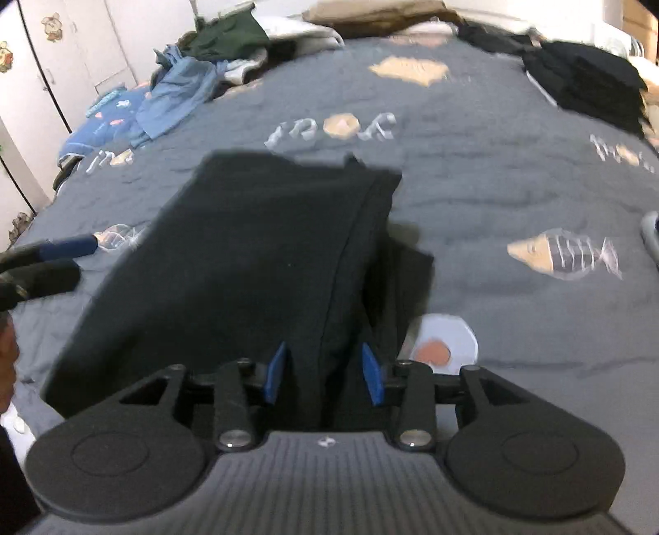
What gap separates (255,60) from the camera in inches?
31.18

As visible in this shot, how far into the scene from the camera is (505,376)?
17.6 cm

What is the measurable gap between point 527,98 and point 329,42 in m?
0.730

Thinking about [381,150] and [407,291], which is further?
[381,150]

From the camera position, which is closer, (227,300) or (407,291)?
(227,300)

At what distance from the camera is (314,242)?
0.184 m

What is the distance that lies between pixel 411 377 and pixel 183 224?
0.215m

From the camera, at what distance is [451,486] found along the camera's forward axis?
43mm

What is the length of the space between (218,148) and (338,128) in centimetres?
20.7

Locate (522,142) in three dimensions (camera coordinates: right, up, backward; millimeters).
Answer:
(281, 191, -341)

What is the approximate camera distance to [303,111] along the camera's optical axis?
1.646ft

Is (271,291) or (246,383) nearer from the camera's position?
(246,383)

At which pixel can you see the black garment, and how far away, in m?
(247, 264), 0.186 m

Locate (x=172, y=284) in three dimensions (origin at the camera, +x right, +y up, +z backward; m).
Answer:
(-0.103, -0.006, -0.188)

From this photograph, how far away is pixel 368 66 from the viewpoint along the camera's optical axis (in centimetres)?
66.5

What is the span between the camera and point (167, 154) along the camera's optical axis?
0.509 metres

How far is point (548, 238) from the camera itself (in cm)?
23.7

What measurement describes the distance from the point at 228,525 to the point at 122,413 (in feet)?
0.136
